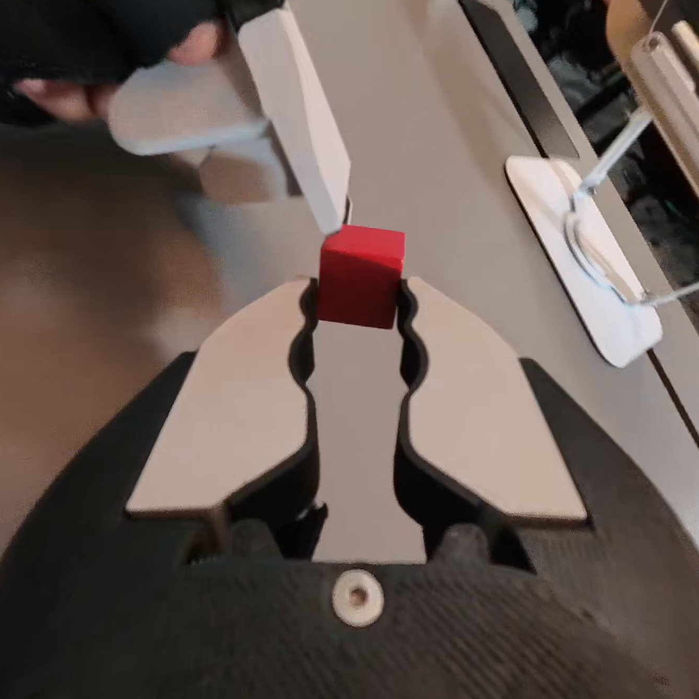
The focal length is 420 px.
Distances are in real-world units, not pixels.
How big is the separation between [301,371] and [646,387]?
16.42 inches

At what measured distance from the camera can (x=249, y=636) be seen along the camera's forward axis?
0.168ft

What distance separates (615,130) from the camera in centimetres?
171.5

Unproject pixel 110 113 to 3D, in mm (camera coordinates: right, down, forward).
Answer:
(-66, -66, 113)

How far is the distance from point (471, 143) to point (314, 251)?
0.24 metres

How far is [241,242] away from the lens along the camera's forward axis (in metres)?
0.21

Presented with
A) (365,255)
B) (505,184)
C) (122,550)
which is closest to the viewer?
(122,550)

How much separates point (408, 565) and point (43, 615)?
45mm

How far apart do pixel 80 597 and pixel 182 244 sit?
162 millimetres

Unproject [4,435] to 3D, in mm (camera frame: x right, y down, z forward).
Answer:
(-109, 26, 142)

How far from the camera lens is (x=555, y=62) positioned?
2.57 meters

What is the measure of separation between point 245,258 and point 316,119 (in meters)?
0.11

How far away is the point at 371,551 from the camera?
19.9cm

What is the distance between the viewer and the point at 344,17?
32.9cm

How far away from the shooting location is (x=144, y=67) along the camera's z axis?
11.2 cm

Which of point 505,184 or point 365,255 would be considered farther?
point 505,184

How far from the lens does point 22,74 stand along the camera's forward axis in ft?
0.34

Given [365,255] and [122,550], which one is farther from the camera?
[365,255]

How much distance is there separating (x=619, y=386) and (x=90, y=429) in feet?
1.29

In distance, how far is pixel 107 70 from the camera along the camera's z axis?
0.11m

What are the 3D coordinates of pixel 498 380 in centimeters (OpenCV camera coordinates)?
(3.2, 0.6, 9.0)

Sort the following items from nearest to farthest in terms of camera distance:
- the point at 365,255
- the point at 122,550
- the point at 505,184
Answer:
the point at 122,550 → the point at 365,255 → the point at 505,184
